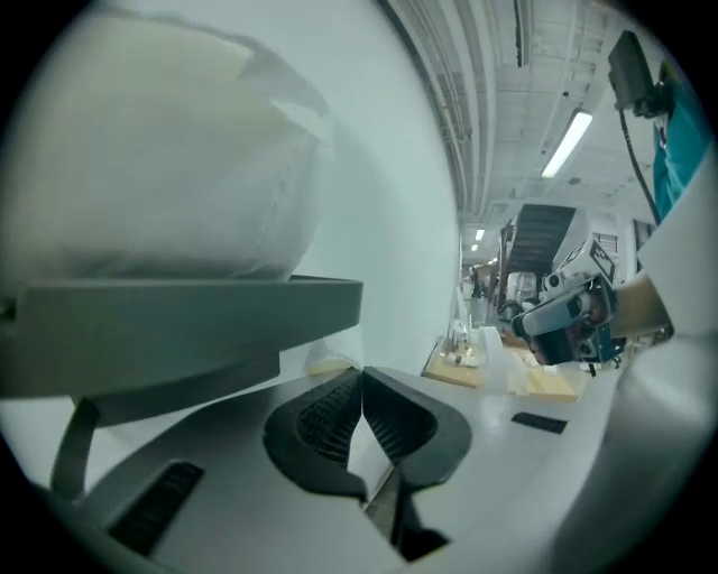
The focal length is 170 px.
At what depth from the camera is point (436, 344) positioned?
104.4 cm

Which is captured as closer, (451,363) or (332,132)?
(332,132)

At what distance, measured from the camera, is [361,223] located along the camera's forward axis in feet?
0.78

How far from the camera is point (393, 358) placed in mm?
400

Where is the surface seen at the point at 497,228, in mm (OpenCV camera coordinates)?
(3448, -1454, 3388)

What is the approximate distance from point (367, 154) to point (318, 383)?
31.1 centimetres

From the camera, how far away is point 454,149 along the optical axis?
1372 millimetres

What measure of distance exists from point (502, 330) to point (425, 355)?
2812mm

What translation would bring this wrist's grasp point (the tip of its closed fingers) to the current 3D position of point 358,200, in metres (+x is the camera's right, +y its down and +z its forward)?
(-0.008, -0.177, 0.116)

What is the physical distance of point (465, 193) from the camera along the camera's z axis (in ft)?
7.46

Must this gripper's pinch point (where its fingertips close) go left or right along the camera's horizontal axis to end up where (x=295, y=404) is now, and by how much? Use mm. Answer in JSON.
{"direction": "left", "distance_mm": 34}

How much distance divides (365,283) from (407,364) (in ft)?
1.37

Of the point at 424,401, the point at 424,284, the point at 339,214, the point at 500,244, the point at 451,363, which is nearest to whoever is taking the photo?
the point at 424,401

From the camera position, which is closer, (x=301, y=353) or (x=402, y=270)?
(x=301, y=353)

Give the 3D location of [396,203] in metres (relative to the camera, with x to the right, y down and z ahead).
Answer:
(0.083, -0.182, 0.344)

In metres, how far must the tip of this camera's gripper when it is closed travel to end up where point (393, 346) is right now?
0.31

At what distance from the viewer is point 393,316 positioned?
373mm

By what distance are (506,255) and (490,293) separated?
98.5cm

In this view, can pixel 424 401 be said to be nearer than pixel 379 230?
Yes

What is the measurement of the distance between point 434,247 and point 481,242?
4651mm

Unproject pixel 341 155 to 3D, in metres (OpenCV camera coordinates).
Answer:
(-0.022, -0.170, 0.186)

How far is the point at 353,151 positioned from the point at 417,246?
0.37 metres

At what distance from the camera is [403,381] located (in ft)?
0.27

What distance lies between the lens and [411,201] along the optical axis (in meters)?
0.43

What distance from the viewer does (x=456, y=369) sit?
726mm

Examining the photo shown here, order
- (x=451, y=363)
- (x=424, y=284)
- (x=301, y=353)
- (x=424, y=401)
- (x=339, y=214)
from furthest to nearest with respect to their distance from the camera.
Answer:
(x=451, y=363), (x=424, y=284), (x=339, y=214), (x=301, y=353), (x=424, y=401)

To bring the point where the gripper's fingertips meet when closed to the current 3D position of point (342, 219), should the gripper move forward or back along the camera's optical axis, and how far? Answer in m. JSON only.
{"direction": "forward", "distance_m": 0.093}
